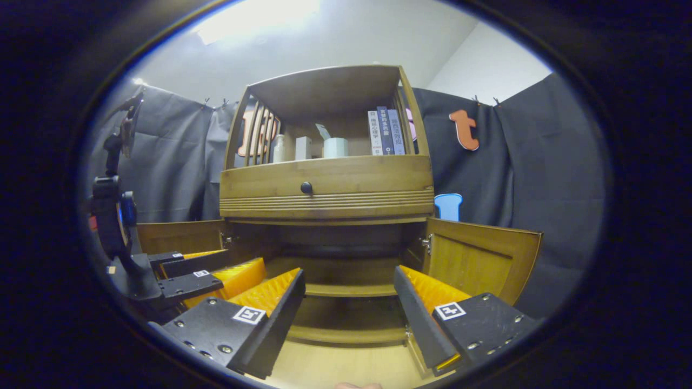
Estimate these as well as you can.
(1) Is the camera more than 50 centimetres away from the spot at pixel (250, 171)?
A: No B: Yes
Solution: A
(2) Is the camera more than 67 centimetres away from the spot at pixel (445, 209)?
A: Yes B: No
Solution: A
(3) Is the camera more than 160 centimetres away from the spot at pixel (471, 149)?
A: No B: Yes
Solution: A
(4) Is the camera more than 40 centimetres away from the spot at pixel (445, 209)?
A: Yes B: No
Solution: A
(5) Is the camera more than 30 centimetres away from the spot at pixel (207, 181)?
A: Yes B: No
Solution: A
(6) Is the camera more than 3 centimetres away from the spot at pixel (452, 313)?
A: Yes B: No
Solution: A
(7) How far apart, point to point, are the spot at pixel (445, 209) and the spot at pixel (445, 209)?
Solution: 0.3 centimetres
